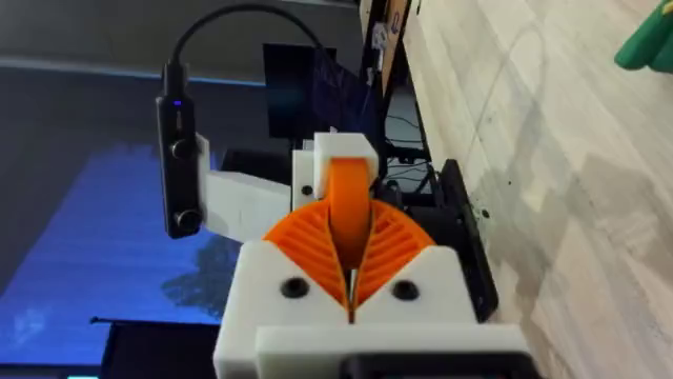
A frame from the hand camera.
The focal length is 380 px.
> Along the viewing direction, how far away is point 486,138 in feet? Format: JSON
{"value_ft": 1.4}
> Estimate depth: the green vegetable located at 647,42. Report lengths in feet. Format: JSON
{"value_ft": 0.6}
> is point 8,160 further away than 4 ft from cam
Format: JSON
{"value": true}
